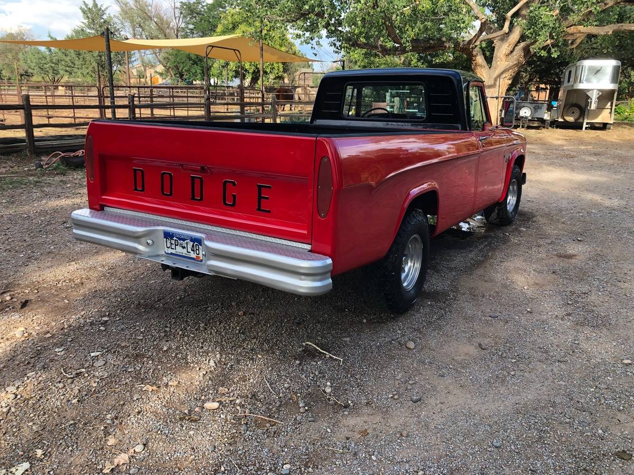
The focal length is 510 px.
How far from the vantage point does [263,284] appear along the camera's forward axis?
284 cm

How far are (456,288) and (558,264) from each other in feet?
4.49

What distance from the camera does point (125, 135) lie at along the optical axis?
3.41 m

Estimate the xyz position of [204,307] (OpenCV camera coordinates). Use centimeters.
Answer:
(-88, 55, 397)

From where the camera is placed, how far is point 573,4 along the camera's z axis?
1578 centimetres

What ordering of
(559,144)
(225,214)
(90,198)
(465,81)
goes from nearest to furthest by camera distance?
(225,214) < (90,198) < (465,81) < (559,144)

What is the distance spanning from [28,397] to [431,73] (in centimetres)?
395

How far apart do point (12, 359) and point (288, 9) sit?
1585cm

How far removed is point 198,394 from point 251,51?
17.9 m

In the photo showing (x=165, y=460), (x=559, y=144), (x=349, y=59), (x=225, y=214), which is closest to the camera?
(x=165, y=460)

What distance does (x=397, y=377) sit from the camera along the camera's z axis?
3.08 m

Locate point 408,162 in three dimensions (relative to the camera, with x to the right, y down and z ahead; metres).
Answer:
(0.61, -0.50, 3.38)

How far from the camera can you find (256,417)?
2.68 meters

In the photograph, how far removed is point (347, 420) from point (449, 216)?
7.37 ft

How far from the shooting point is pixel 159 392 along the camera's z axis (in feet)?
9.37

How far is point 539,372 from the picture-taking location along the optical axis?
3.15m

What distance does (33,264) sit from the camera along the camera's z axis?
472 centimetres

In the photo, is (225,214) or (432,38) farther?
(432,38)

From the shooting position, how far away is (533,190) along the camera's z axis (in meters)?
9.08

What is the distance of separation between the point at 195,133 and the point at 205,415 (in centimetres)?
164

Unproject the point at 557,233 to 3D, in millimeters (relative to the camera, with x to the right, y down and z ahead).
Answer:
(2968, -56, 6250)

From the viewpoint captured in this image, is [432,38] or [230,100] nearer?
[432,38]

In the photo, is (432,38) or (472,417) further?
(432,38)
